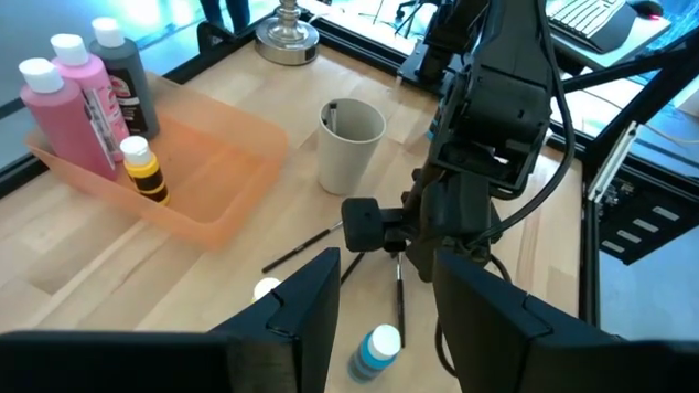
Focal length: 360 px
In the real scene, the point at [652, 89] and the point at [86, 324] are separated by 85.3 cm, point to point.
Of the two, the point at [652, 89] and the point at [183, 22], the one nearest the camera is the point at [652, 89].
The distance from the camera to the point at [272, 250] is 45.4 cm.
